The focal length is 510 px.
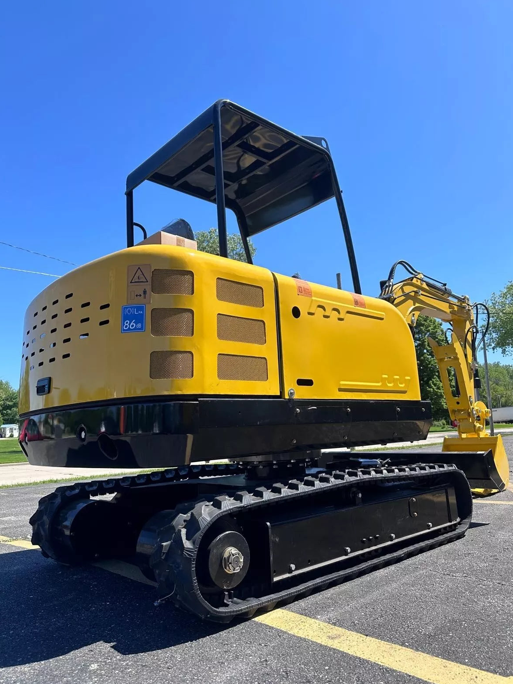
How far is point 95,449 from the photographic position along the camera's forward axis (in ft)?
11.8

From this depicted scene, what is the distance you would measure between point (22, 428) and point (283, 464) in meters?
2.31

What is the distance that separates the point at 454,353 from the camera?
26.2ft

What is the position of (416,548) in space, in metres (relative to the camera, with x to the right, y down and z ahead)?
(1.47, 1.89, 4.72)

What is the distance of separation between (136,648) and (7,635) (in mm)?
933

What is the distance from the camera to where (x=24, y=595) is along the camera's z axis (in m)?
4.09

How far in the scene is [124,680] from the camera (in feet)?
8.64

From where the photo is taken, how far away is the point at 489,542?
5.24 m

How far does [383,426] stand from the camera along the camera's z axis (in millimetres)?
4771

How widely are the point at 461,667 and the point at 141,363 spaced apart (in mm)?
2477

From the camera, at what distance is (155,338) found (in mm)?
3363

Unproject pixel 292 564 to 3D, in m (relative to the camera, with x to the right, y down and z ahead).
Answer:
(0.26, 1.61, 3.70)

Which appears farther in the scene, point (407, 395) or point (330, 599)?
point (407, 395)

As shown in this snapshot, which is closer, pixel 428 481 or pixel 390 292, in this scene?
pixel 428 481

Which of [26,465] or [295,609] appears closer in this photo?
[295,609]

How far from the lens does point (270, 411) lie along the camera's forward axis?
3.78m

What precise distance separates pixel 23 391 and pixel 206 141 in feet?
9.17

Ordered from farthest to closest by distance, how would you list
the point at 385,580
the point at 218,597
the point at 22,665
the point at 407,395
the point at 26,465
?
1. the point at 26,465
2. the point at 407,395
3. the point at 385,580
4. the point at 218,597
5. the point at 22,665

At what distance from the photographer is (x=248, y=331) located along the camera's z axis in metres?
3.78

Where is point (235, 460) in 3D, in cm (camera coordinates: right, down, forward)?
(-23, 128, 554)

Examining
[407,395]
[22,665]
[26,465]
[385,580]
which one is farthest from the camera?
[26,465]

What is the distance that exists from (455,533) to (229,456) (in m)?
3.00

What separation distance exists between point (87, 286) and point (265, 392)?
1.50m
